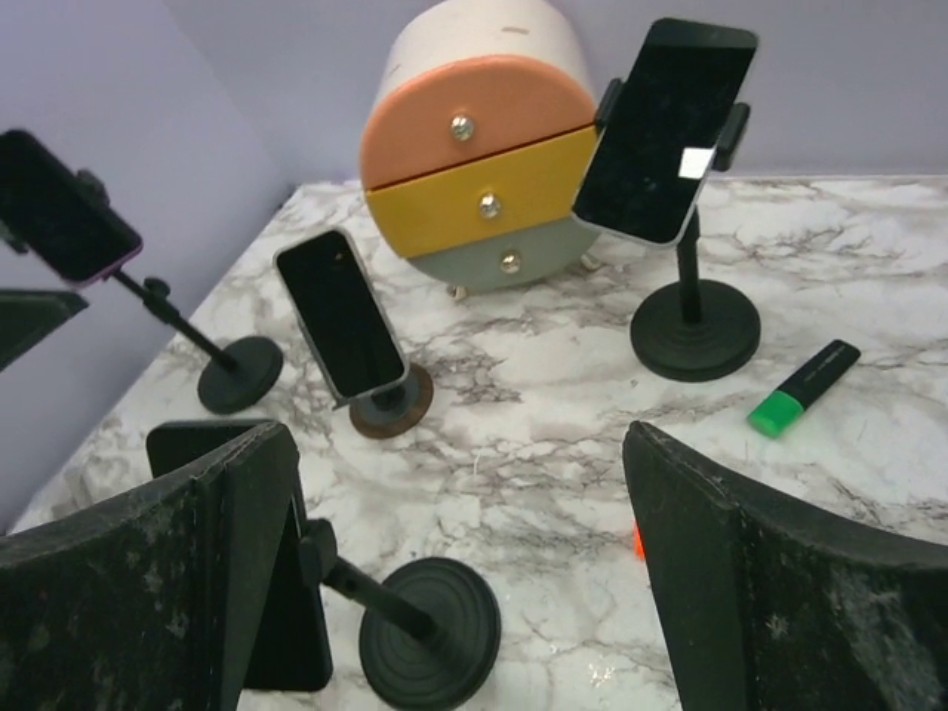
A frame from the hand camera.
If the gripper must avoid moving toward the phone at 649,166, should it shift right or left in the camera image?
left
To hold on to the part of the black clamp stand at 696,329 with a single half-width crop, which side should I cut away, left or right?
left
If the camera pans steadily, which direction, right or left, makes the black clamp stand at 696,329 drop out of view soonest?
left
